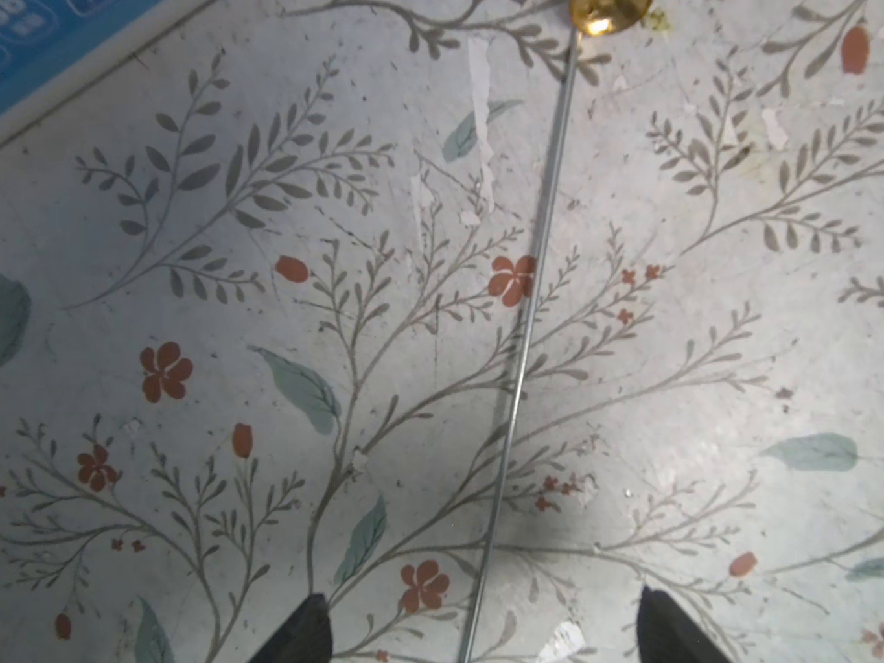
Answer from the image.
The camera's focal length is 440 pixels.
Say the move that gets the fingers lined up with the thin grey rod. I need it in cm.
Right 3cm and up 11cm

